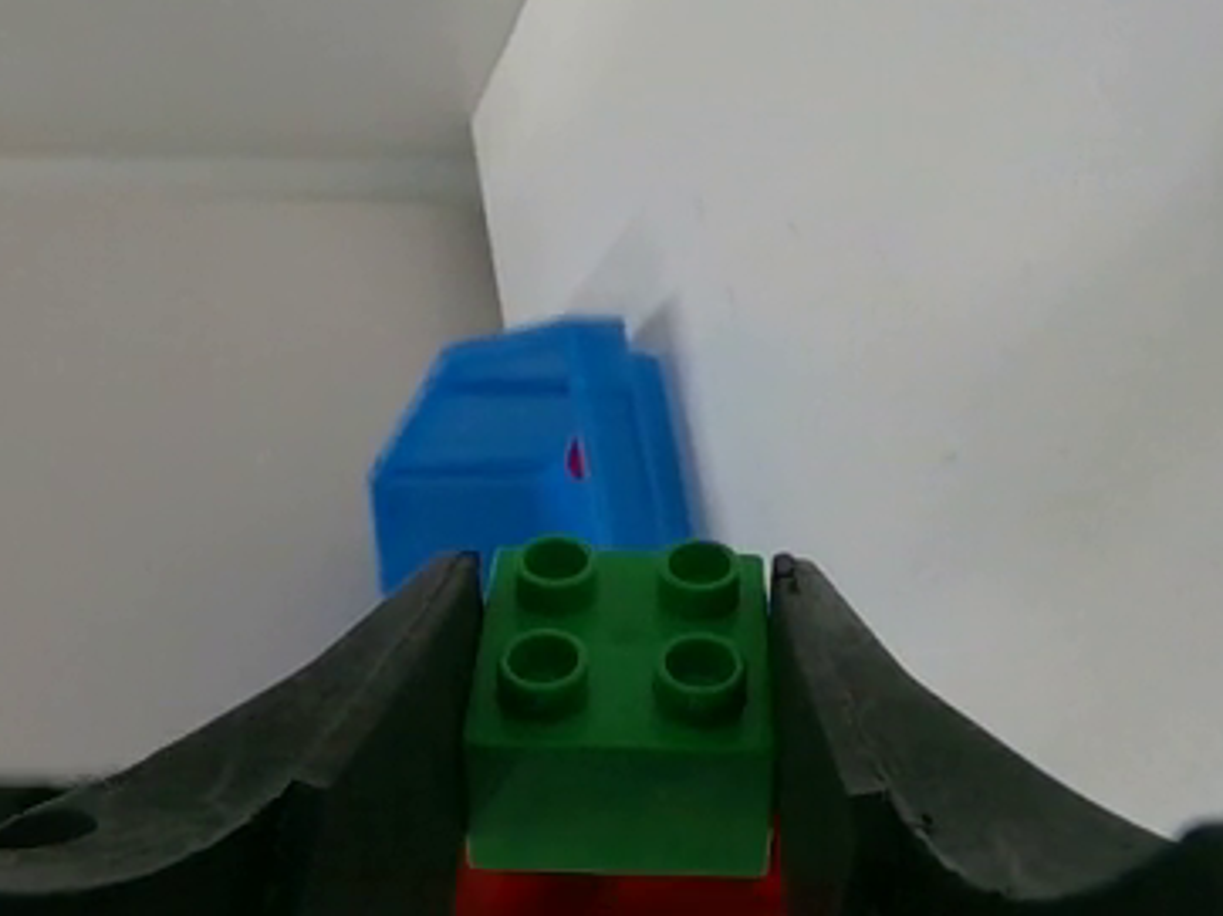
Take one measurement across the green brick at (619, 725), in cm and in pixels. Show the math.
True span ~ 3.6 cm
Endpoints: (619, 552), (619, 873)
Span in the image = 873 - 552 = 321 px
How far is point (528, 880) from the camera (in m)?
0.155
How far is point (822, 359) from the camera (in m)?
0.569
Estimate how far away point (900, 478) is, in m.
0.518
